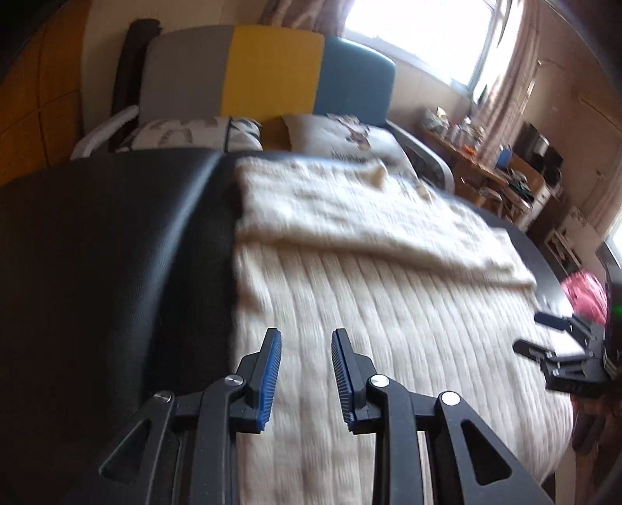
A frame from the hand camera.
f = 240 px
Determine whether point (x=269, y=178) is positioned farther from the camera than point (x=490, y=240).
No.

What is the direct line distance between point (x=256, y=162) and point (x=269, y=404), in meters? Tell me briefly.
It's about 0.272 m.

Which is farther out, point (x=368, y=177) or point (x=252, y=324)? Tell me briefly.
I think point (x=368, y=177).

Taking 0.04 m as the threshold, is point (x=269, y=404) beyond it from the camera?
Yes.

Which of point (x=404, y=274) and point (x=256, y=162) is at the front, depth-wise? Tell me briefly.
Point (x=404, y=274) is closest.

